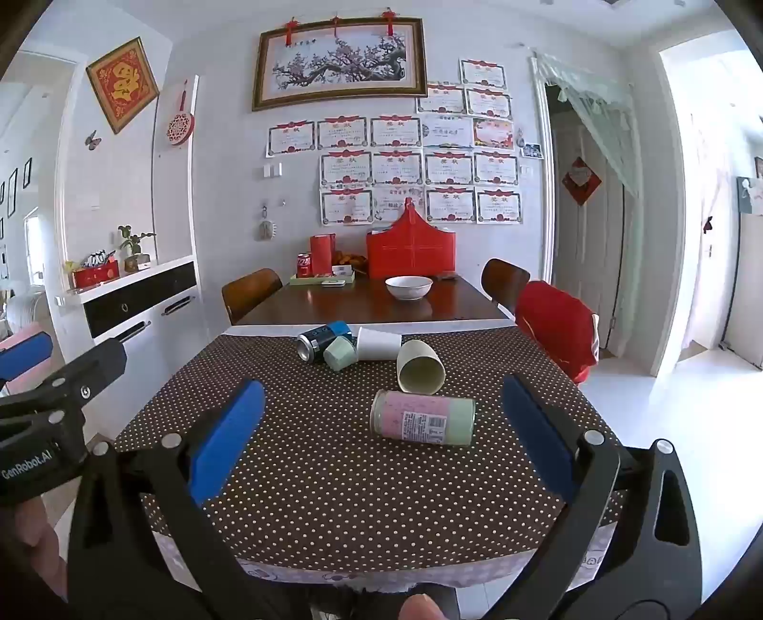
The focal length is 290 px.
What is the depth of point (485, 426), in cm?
40.0
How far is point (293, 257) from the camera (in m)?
1.593
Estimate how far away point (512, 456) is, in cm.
33.0
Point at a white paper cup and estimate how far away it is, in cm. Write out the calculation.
Pixel: (375, 345)
Opposite edges: (379, 331), (379, 360)
Size in pixels = 360 - 331 = 29 px
Physical size ≈ 6.1 cm
Depth = focal length * physical size / size in pixels = 290 * 6.1 / 29 = 61.0 cm
